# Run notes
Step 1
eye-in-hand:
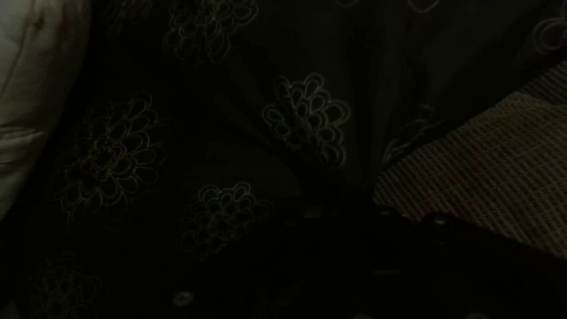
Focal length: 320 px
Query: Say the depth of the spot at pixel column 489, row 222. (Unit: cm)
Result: 22.5 cm.
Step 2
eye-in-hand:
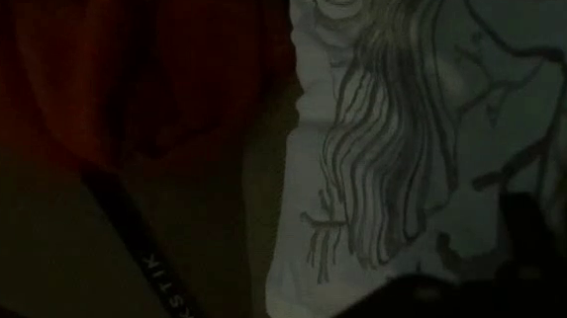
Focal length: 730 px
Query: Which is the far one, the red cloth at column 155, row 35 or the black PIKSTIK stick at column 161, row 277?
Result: The black PIKSTIK stick.
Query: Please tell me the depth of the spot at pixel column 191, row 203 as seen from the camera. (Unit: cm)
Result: 86.4 cm.
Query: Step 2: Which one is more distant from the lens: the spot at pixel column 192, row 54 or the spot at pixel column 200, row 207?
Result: The spot at pixel column 200, row 207.
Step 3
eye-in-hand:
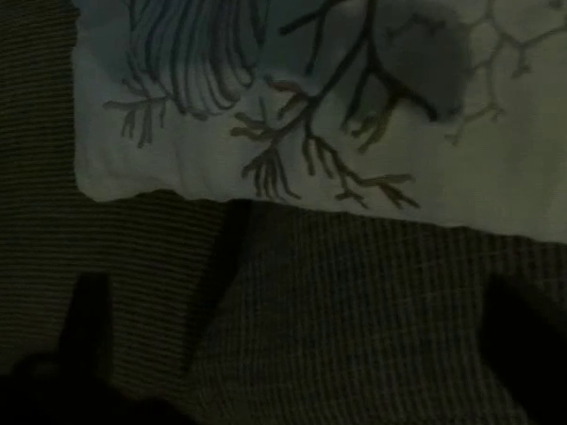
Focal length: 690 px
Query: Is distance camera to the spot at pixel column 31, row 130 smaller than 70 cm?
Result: Yes.
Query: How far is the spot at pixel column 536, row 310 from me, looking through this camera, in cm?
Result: 14.6 cm.
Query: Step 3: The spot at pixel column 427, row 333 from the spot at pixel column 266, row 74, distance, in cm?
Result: 14.5 cm.
